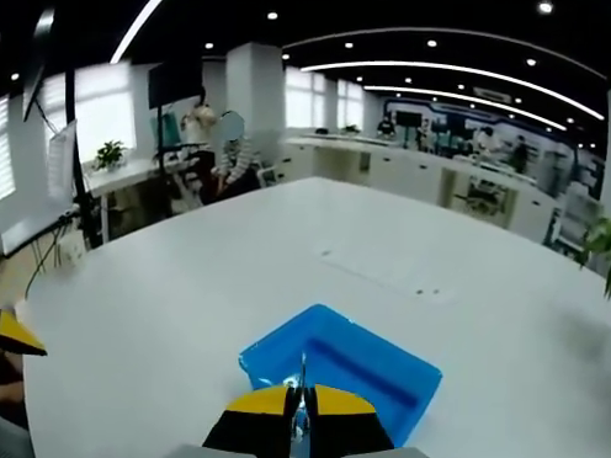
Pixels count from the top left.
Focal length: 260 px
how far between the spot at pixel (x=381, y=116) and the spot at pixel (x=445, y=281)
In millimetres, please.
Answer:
Approximately 5910 mm.
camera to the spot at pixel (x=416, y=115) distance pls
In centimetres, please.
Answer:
It's about 428.7 cm away.
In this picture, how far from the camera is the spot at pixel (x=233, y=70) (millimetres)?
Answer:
Estimated at 3581 mm.
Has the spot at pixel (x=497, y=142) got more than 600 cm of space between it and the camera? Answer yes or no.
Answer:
no
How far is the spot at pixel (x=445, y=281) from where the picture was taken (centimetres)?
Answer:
Roughly 43.7 cm.
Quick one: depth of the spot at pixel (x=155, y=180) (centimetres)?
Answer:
I'd say 222.2 cm.
